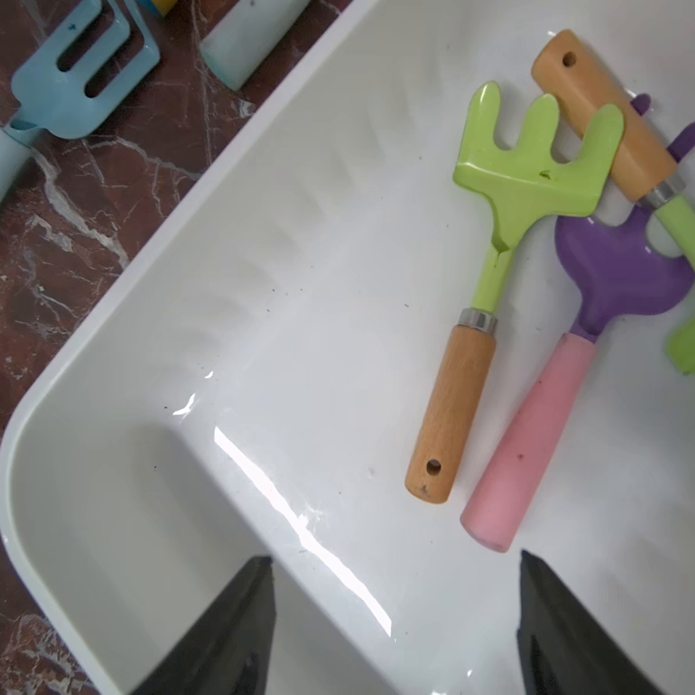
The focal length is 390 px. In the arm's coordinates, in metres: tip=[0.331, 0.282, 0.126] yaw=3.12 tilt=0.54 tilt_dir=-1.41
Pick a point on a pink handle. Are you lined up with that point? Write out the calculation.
Pink handle: pixel (539, 421)
Spot straight below the gripper: (415, 479)
Offset right in the image ≈ 0.057 m
Offset up in the image ≈ 0.026 m
Image right, in the arm's axes = (cos(yaw), sin(yaw)) = (cos(3.12), sin(3.12)) = (-1.000, 0.022)
Image up, in the arm's axes = (-sin(yaw), cos(yaw)) = (-0.022, -1.000)
Move = offset right · image right + offset up · image up = 0.057 · (-1.000, 0.022) + 0.026 · (-0.022, -1.000) = (-0.058, -0.025) m
Goal = tip + move = (0.331, 0.282) + (-0.058, -0.025) = (0.273, 0.257) m
Distance to move = √((-0.058)² + (-0.025)²) = 0.063 m
Lined up (within 0.02 m)? 0.063 ≥ 0.02, so no
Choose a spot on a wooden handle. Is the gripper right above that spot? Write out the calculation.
Wooden handle: pixel (452, 406)
Spot straight below the gripper: (415, 479)
Offset right in the image ≈ 0.017 m
Offset up in the image ≈ 0.032 m
Image right, in the arm's axes = (cos(yaw), sin(yaw)) = (cos(3.12), sin(3.12)) = (-1.000, 0.022)
Image up, in the arm's axes = (-sin(yaw), cos(yaw)) = (-0.022, -1.000)
Move = offset right · image right + offset up · image up = 0.017 · (-1.000, 0.022) + 0.032 · (-0.022, -1.000) = (-0.018, -0.032) m
Goal = tip + move = (0.331, 0.282) + (-0.018, -0.032) = (0.313, 0.250) m
Distance to move = √((-0.018)² + (-0.032)²) = 0.037 m
Lined up (within 0.02 m)? 0.037 ≥ 0.02, so no
